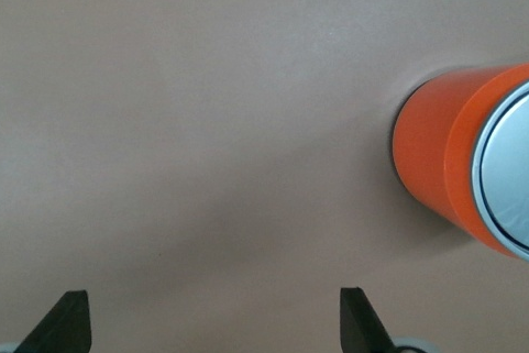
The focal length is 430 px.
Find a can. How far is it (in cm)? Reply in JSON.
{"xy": [494, 141], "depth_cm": 33.9}
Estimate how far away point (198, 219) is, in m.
0.572
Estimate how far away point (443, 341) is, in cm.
56.9
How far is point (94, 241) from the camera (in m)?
0.585
